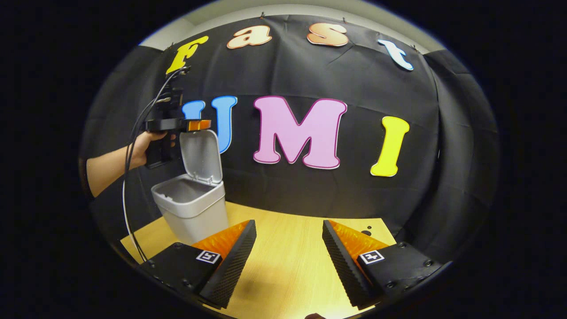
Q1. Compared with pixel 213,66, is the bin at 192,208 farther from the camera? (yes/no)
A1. no

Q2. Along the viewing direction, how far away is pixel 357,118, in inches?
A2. ~18.8 in

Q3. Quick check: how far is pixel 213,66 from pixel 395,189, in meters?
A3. ~1.160 m

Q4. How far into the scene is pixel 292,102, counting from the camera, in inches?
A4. ~19.6 in

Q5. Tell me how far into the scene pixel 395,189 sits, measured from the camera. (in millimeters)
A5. ~537 mm

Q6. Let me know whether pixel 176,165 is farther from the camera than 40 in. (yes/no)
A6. no

